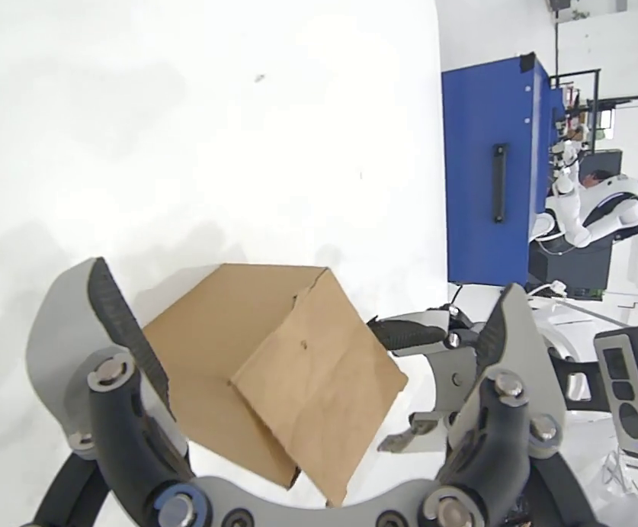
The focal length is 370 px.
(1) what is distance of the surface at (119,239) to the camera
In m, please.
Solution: about 0.180 m
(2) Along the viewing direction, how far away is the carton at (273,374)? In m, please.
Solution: about 0.150 m
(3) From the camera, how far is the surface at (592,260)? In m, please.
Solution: about 3.643 m
